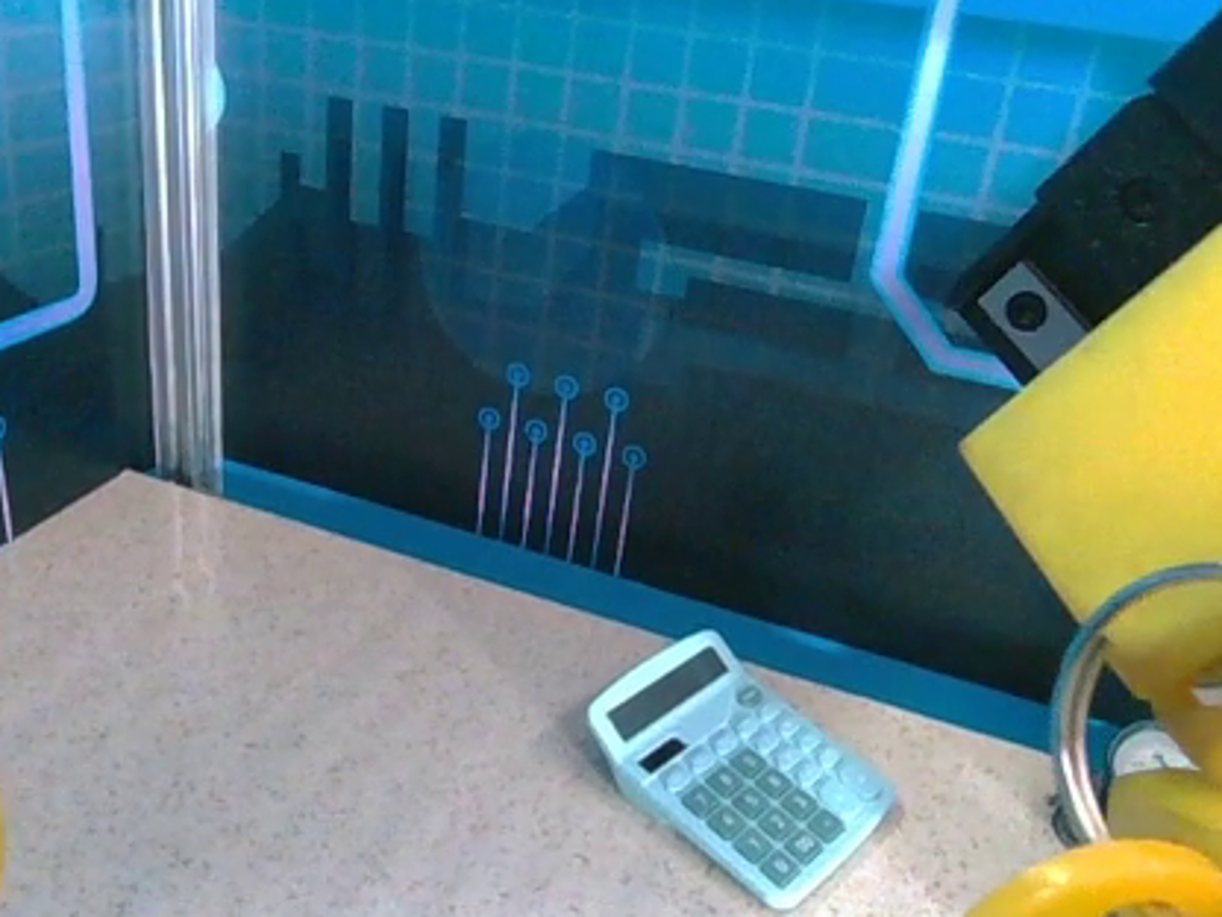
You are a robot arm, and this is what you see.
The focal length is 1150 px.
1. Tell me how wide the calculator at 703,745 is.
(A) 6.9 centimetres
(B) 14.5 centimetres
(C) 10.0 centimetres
B
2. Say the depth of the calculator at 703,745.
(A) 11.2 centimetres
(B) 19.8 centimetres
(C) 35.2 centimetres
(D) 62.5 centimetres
D
